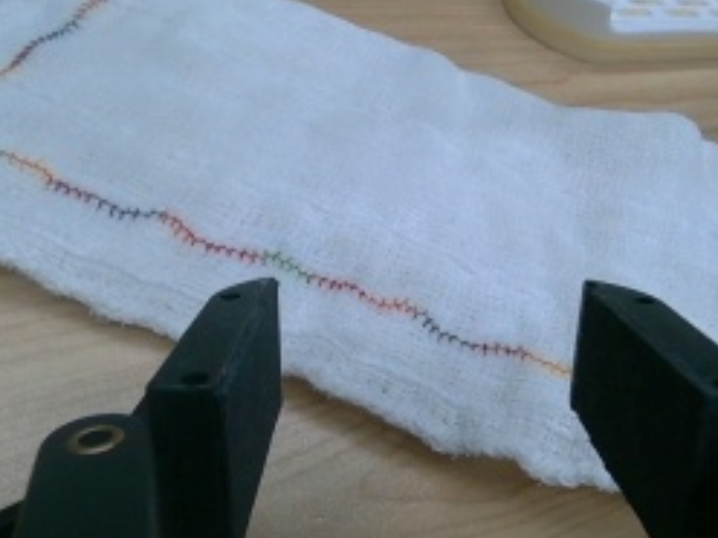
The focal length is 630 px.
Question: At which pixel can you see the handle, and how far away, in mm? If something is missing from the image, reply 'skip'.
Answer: skip

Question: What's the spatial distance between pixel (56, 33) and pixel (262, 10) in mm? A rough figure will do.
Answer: 67

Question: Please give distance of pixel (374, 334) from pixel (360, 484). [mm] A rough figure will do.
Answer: 35

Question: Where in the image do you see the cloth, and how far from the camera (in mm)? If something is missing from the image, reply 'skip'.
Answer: (334, 192), 174mm

